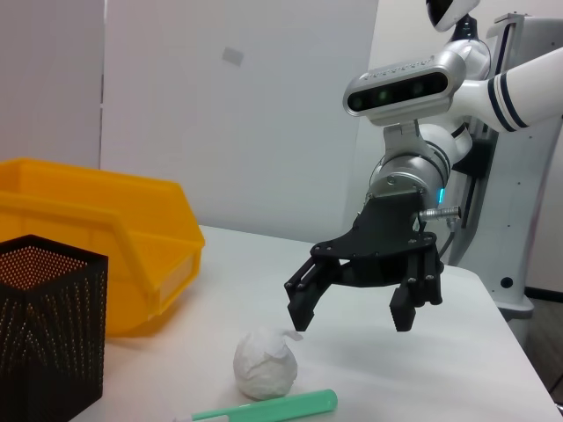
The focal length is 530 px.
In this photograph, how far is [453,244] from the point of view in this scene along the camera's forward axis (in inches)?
85.08

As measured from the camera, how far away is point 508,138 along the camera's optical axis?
1935mm

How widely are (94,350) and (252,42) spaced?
564mm

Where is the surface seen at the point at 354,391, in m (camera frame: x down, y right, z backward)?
(0.147, 0.066, -0.444)

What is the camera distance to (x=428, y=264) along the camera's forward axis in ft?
1.19

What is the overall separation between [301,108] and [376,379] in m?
0.47

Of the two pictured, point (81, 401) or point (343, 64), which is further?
point (343, 64)

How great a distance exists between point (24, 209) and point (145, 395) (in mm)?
186

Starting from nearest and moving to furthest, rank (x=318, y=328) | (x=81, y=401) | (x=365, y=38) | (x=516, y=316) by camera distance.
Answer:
(x=81, y=401) < (x=318, y=328) < (x=365, y=38) < (x=516, y=316)

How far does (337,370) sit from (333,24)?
1.715 ft

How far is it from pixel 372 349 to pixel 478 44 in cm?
158.9

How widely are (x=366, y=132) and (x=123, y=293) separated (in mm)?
2215

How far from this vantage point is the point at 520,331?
2182 millimetres

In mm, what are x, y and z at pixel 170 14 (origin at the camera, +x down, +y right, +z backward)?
(-299, -158, -811)

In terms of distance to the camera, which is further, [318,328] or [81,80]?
[81,80]

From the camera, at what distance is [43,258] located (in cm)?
39.1

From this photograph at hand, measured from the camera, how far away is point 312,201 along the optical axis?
859 millimetres

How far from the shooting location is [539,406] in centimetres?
45.7

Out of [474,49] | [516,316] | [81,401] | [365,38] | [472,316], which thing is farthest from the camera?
[516,316]

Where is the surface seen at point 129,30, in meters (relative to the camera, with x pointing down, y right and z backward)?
(-0.280, -0.221, -0.823)

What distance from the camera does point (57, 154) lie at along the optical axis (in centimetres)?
86.6

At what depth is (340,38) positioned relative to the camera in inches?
31.20

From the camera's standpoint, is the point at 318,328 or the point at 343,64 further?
the point at 343,64
